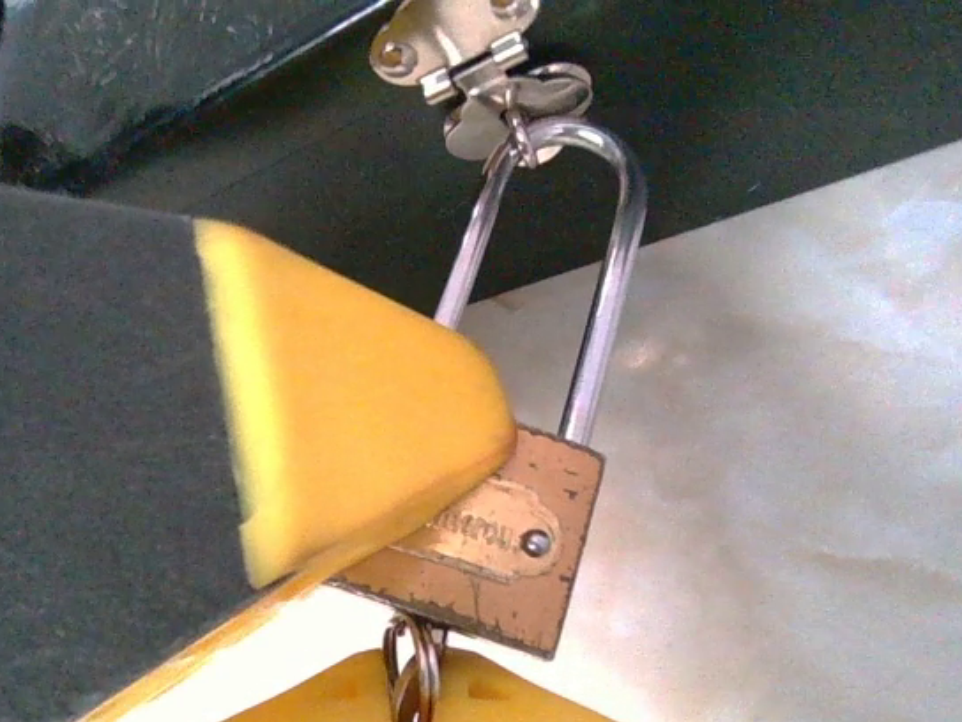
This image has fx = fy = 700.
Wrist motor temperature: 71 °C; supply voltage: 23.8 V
[request] Is the closest approach of the TCP's axis to the hasp near (457, 46) within 37mm? Reply YES or NO.
[reply] NO
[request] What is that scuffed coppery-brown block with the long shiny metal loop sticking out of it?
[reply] It's a padlock with a long shackle.
[request] What is the forward (approach-axis) distance from the jaw tips to the hasp near (457, 46)? Reply in plain English.
[reply] 35mm in the pointing direction.
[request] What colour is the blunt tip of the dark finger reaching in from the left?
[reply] Yellow-orange
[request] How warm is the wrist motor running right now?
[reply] The wrist motor is at 71 °C.
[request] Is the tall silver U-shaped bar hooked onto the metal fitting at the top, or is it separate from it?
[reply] Hooked onto it
